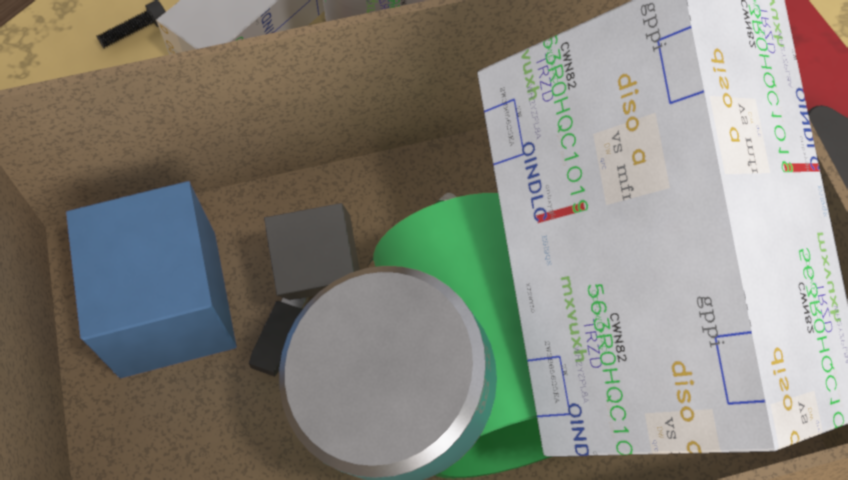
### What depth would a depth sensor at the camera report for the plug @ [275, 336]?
about 520 millimetres

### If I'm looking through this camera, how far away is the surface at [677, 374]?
about 344 millimetres

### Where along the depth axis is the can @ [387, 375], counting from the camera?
about 387 millimetres

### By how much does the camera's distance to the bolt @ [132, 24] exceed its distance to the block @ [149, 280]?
about 140 millimetres

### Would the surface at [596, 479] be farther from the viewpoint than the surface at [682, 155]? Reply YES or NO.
YES

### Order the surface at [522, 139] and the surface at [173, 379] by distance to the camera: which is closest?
the surface at [522, 139]

